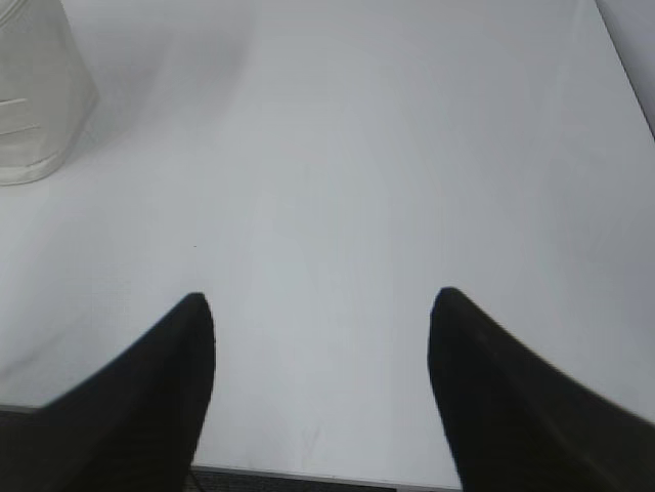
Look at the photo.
Q1. How far the fingers are from the bag at (x=36, y=97)?
[a] 26.8in
[b] 95.8in
[c] 14.2in
[d] 50.7in
A1. [c]

